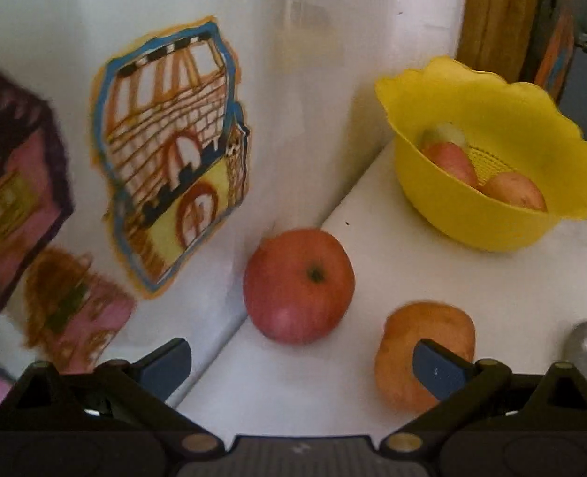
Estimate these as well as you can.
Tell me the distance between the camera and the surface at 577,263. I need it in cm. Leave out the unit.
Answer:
26.7
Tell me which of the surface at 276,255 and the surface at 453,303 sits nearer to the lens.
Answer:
surface at 276,255
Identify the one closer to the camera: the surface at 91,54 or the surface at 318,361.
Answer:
surface at 91,54
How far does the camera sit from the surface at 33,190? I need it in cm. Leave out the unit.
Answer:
6.7
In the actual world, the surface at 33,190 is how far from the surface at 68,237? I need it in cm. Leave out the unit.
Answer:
1.9
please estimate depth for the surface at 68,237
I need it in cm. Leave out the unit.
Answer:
8.2
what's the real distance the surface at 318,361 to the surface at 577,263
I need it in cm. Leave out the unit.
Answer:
28.7
